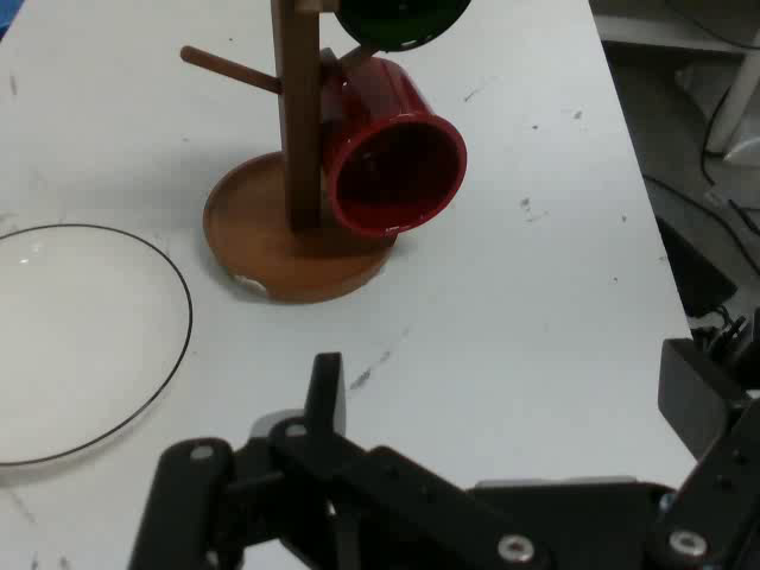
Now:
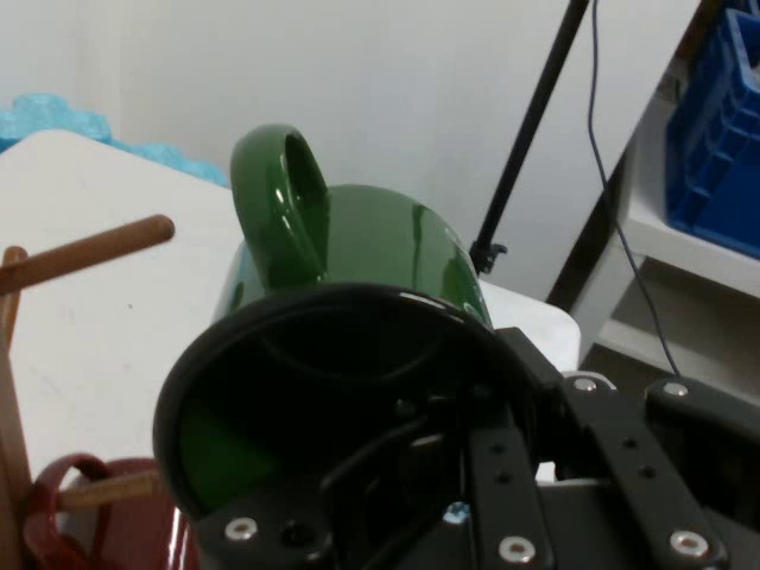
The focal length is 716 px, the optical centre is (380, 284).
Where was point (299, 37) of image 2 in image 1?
out of view
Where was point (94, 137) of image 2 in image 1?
out of view
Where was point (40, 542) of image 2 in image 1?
[338, 102]
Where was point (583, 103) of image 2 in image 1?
out of view
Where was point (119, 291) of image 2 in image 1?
[215, 36]
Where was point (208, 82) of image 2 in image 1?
out of view
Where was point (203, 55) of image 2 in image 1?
out of view
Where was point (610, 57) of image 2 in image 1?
out of view
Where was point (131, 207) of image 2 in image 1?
out of view
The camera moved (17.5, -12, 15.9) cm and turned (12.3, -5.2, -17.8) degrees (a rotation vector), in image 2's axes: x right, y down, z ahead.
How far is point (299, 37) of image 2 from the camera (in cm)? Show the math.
Same point in image 1: out of view, so can't triangulate
Estimated depth ~ 100.6 cm
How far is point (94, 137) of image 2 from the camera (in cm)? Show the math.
Same point in image 1: out of view, so can't triangulate
Estimated depth ~ 83.4 cm
